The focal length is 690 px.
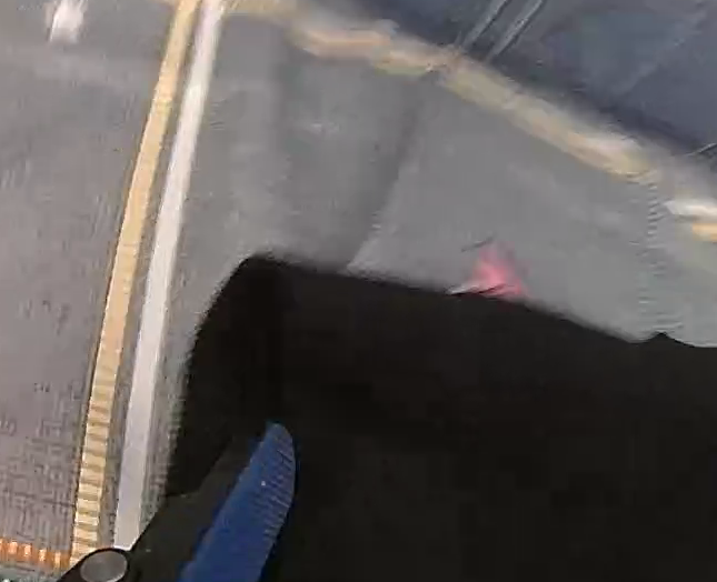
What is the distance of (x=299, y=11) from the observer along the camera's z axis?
258 mm

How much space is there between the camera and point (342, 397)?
0.156m

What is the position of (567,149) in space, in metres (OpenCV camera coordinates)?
(0.096, -0.066, 0.300)

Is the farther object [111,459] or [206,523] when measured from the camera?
[111,459]

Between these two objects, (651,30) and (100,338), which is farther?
(651,30)

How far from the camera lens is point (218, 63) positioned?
232 mm

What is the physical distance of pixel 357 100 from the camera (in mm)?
252

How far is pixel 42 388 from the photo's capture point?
0.559 feet

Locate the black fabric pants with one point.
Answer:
(505, 562)

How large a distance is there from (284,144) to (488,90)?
11.3 cm

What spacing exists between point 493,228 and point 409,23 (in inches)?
4.34

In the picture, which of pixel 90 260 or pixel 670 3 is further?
pixel 670 3

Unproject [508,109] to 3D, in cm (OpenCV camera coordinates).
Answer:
(6.6, -8.2, 29.5)

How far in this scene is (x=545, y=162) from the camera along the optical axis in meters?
0.287

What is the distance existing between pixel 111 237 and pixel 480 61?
7.70 inches

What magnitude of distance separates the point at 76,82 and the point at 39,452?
117mm

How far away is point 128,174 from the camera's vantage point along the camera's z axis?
0.203 meters

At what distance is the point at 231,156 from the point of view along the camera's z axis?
0.724 ft
